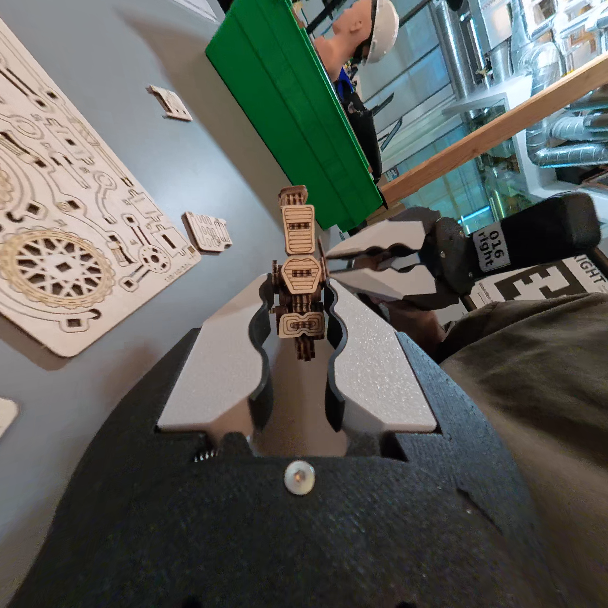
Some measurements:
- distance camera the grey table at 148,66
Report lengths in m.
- 0.196 meters or so.
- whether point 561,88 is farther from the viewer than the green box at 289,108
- yep
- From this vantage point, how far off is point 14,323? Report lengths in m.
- About 0.082 meters.
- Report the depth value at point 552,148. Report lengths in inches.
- Looks like 116.5 inches.
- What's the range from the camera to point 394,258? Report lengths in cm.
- The camera is 24.9 centimeters from point 394,258.
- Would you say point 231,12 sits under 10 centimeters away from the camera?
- nope
